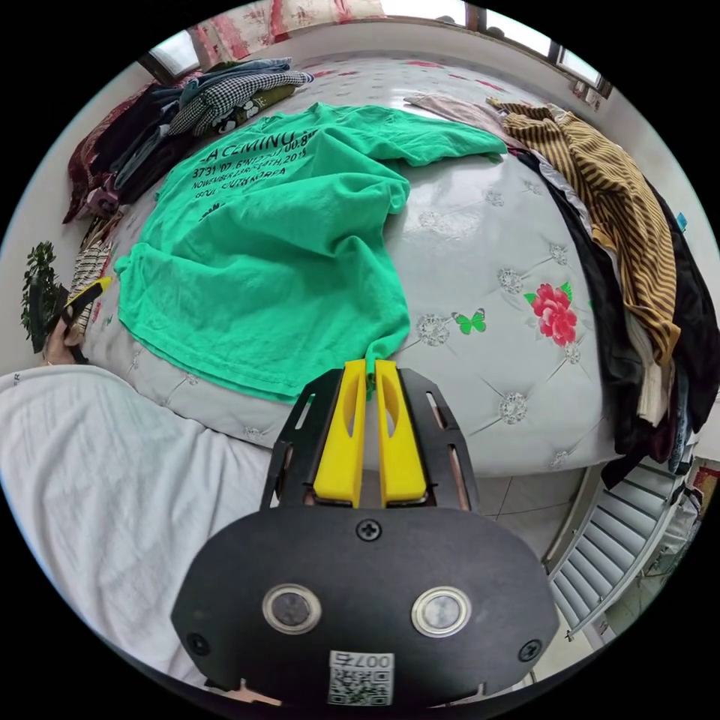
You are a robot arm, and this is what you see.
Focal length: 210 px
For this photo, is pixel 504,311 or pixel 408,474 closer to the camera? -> I'd say pixel 408,474.
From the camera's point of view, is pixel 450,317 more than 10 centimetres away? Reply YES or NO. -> YES.
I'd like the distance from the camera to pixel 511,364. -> Roughly 18.7 centimetres.
